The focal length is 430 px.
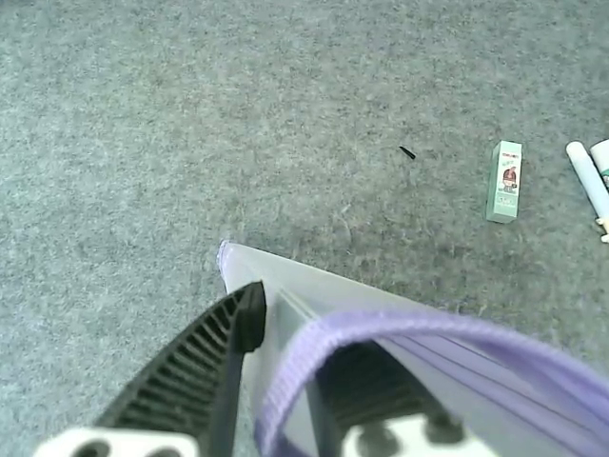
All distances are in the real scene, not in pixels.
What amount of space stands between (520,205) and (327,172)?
5.36 inches

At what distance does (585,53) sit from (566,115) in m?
0.049

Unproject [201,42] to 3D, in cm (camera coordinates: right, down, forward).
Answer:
(-6.3, -12.2, 29.1)

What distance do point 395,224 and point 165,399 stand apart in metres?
0.231

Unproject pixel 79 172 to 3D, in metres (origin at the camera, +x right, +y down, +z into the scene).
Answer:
(-0.138, -0.033, 0.277)

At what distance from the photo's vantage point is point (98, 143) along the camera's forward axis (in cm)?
28.0

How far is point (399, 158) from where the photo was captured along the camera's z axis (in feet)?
0.973

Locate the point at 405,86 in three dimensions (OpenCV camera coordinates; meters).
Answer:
(0.076, -0.095, 0.300)

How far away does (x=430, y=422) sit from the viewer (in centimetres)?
7.4

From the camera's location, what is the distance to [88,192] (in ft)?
0.907

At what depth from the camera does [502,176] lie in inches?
11.38

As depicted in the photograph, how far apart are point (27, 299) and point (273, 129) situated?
18.8 cm

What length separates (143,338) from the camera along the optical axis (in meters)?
0.271

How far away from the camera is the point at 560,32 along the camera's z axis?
308mm

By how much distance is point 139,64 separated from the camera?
0.286m

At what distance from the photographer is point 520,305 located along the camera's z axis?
0.295 meters

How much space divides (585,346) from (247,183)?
0.255 metres

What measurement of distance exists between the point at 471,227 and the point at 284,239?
128mm
